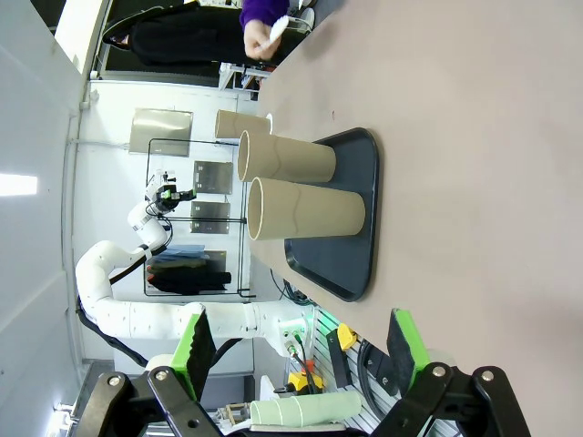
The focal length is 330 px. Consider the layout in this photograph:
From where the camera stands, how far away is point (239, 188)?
4262 millimetres

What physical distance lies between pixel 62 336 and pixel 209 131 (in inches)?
132.04

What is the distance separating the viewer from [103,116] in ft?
12.178

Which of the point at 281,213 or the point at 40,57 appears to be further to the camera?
the point at 40,57

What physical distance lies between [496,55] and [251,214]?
382mm

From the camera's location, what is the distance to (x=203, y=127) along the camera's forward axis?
13.486 feet

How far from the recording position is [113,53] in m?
3.735

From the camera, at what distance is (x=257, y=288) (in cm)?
418.0

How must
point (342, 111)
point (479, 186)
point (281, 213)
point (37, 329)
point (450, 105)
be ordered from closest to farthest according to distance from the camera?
point (479, 186)
point (450, 105)
point (281, 213)
point (342, 111)
point (37, 329)

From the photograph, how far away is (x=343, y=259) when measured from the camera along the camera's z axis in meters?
0.526

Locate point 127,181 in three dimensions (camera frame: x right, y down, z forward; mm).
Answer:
(-2121, -570, 3854)

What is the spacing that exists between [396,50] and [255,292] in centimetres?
402.5

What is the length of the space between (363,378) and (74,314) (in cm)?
441.2

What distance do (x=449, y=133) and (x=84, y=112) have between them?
4.656 m

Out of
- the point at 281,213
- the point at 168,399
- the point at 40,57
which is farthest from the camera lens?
the point at 40,57

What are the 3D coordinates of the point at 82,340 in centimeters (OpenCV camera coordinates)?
(-292.6, 157.9, 374.1)

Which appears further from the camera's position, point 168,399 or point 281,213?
point 281,213

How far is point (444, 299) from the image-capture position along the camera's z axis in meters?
0.325

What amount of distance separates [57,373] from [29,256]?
163.8 cm

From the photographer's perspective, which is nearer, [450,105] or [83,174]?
[450,105]

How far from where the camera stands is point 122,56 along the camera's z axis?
3.782 metres

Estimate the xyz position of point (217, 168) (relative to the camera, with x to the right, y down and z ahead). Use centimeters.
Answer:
(-99.0, -74.3, 417.5)

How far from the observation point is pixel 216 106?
4.152m
